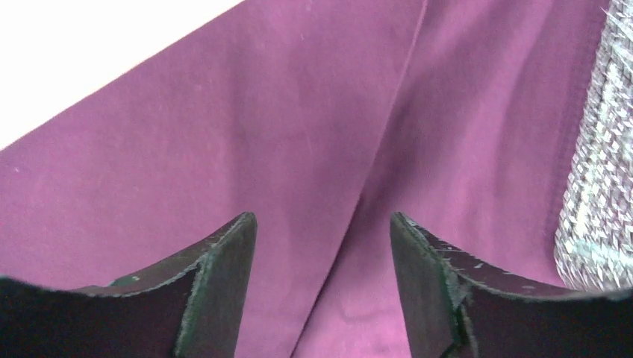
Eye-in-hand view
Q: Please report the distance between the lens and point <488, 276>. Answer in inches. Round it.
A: 3 in from the camera.
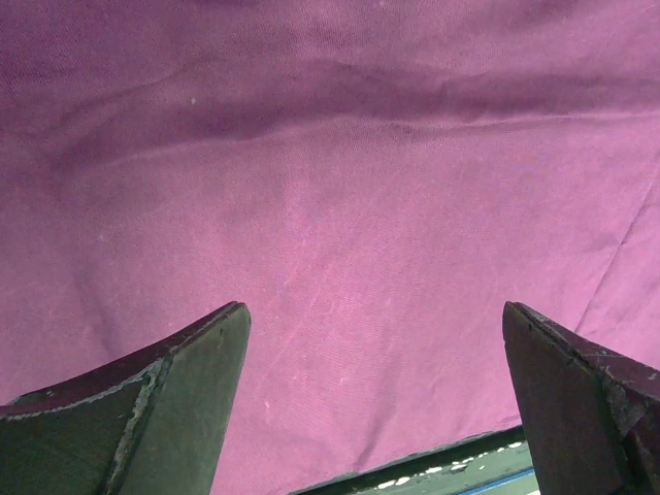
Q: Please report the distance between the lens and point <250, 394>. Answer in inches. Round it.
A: 10 in from the camera.
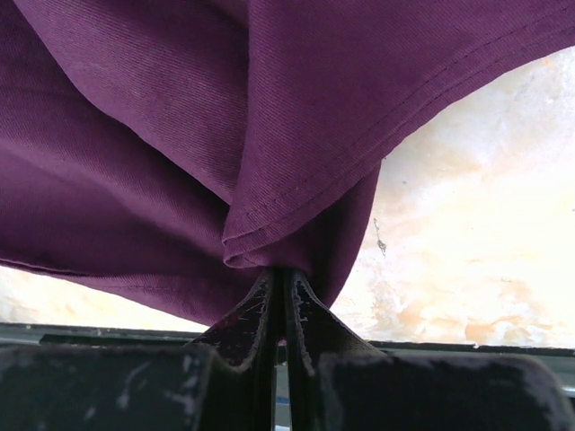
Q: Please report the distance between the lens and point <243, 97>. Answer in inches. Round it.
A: 5 in from the camera.
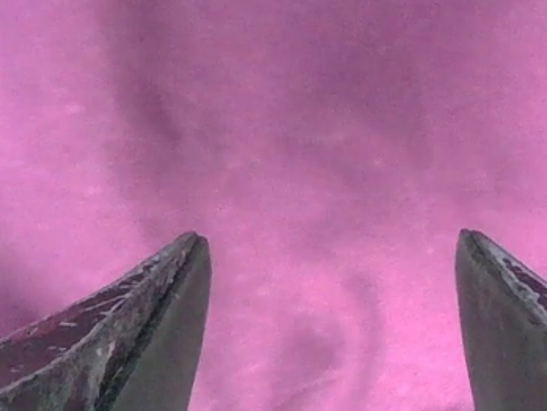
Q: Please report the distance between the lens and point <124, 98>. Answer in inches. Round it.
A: 7 in from the camera.
